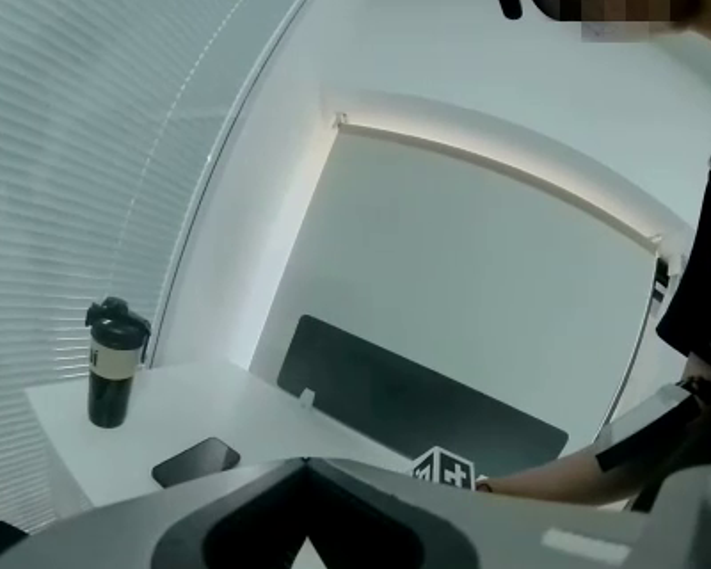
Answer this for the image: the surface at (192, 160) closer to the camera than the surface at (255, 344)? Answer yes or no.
Yes
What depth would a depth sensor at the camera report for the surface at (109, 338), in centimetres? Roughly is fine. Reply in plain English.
The depth at the surface at (109, 338) is 27cm.
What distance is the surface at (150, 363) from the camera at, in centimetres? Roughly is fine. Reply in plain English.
The estimated depth of the surface at (150, 363) from the camera is 54cm.
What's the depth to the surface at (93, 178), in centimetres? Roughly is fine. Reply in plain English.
Seen from the camera, the surface at (93, 178) lies at a depth of 33cm.
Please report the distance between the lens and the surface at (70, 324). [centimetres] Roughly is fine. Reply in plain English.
From the viewpoint of this photo, the surface at (70, 324) is 33cm away.
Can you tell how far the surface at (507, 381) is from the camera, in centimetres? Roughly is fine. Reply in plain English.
The surface at (507, 381) lies at roughly 78cm from the camera.
